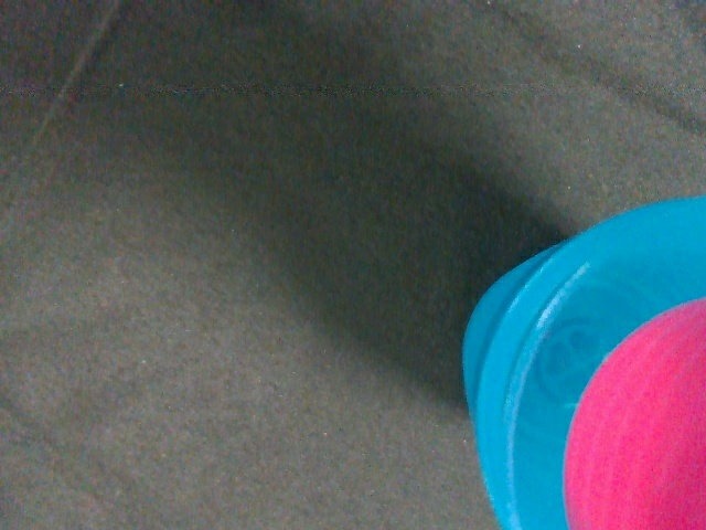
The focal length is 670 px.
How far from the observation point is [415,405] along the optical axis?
0.648 ft

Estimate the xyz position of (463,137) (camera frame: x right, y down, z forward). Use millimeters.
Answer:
(32, -38, 197)

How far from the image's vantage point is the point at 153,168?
0.652ft

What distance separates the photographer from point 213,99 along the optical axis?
0.20 m

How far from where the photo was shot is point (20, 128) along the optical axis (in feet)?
0.65

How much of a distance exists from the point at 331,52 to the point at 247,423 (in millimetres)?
112

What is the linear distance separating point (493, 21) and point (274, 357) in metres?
0.12

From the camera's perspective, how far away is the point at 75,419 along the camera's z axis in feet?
0.65

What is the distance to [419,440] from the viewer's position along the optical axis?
0.20 meters

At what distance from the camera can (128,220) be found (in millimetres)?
199

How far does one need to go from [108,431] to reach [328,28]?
0.442 ft

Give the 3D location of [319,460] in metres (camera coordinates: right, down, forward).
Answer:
(-0.010, 0.057, 0.198)

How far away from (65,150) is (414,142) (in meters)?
0.10

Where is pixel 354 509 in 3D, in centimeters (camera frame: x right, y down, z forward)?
(0.0, 7.1, 19.8)

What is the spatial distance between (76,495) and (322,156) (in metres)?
0.12

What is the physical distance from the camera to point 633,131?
19.7 centimetres

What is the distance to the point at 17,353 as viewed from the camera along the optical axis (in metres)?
0.20

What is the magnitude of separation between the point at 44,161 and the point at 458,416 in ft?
0.47
